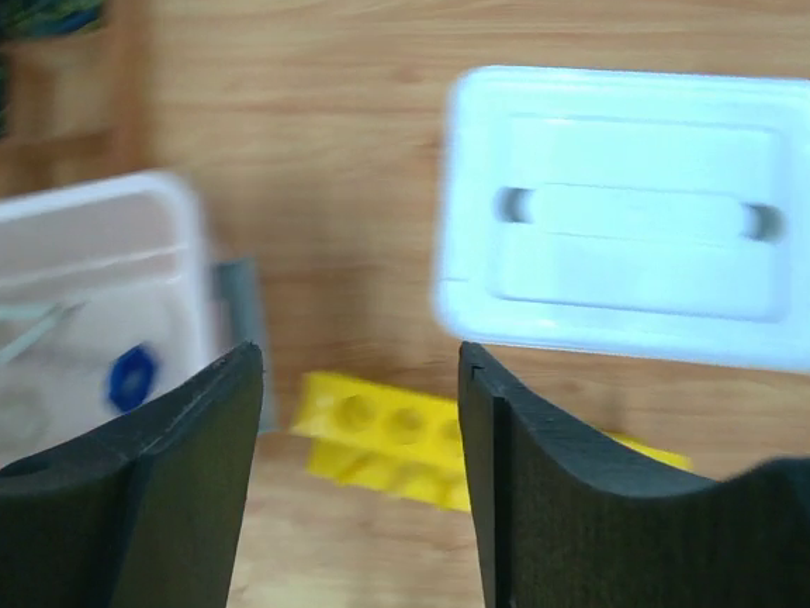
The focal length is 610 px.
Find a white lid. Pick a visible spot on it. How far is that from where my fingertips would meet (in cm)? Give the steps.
Where the fingertips would meet: at (359, 356), depth ≈ 14.9 cm
White lid: at (644, 217), depth ≈ 45.8 cm
Forward = object depth − fingertip depth = 45.8 − 14.9 = 30.9 cm
Right of the fingertips ≈ 20.4 cm
Down from the fingertips ≈ -6.4 cm
Straight-line distance = √(forward² + right² + down²) = √(30.9² + 20.4² + (-6.4)²) = 37.6 cm
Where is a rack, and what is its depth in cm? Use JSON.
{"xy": [384, 435], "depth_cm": 36.6}
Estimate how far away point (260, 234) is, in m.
0.490
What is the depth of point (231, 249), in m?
0.490
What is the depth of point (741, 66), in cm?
47.4
